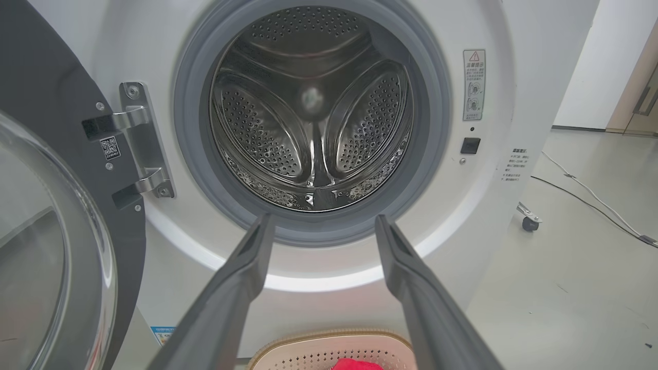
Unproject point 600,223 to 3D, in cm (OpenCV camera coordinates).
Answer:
(111.0, 10.6, 98.1)

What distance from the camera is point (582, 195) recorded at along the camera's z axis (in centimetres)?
118.0

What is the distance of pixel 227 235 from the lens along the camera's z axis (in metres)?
0.345

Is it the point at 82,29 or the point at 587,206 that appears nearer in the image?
the point at 82,29

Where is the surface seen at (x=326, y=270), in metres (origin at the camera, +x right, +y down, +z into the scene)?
(-0.005, 0.112, 0.384)

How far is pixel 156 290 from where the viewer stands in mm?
370

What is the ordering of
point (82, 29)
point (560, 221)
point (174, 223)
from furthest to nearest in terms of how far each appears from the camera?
point (560, 221) → point (174, 223) → point (82, 29)

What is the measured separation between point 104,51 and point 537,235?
1.217 meters

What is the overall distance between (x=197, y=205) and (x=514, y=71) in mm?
391

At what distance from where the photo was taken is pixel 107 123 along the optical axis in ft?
0.756

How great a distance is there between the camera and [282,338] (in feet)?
1.341

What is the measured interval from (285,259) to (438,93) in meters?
0.293

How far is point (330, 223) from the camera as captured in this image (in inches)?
13.96

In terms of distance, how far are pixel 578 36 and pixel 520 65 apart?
0.068 metres

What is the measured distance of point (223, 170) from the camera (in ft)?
1.051

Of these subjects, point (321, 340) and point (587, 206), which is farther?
point (587, 206)

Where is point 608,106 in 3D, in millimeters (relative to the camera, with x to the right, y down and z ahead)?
(2571, -841, 2167)

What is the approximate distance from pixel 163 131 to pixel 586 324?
0.973 metres

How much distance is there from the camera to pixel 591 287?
0.697 metres

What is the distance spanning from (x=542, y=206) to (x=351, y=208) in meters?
1.154

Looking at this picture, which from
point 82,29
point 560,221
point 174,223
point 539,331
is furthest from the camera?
point 560,221

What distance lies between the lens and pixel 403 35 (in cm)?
24.9

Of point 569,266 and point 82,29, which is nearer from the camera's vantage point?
point 82,29
